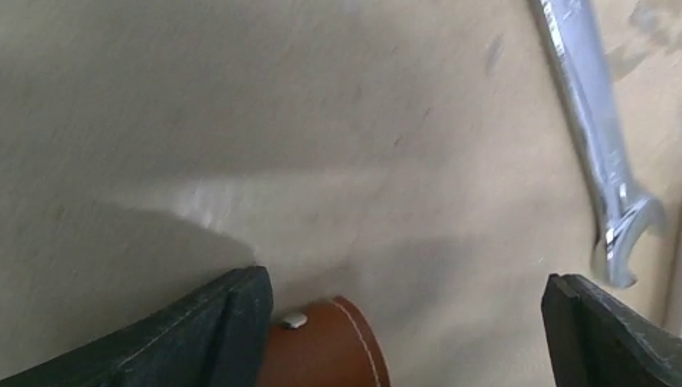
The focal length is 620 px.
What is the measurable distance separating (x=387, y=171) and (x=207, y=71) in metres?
0.058

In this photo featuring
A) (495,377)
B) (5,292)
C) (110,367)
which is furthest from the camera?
(495,377)

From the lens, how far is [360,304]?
0.597ft

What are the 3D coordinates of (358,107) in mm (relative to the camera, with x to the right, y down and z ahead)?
(5, -21, 155)

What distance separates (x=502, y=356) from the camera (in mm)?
237

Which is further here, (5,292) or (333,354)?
(333,354)

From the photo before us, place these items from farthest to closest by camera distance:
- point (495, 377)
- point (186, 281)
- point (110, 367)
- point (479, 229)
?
point (495, 377) → point (479, 229) → point (186, 281) → point (110, 367)

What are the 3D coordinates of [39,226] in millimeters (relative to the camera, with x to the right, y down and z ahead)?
(-56, 6, 126)

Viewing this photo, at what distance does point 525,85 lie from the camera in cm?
18.6

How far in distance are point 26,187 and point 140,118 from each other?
2.3 cm

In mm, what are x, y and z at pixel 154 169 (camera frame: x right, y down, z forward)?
(-37, -5, 133)

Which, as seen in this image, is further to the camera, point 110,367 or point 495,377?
point 495,377

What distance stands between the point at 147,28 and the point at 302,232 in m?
0.062

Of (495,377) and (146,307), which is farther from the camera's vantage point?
(495,377)

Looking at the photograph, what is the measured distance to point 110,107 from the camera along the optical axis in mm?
124

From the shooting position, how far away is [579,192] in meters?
0.224

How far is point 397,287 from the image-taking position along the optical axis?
188mm

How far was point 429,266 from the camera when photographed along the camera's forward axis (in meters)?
0.192

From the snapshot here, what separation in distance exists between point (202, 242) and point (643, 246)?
0.216m

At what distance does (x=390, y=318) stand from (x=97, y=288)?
8.7 cm

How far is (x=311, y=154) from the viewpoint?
0.153 m

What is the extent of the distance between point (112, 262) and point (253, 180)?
0.034m

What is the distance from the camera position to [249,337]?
0.452 ft
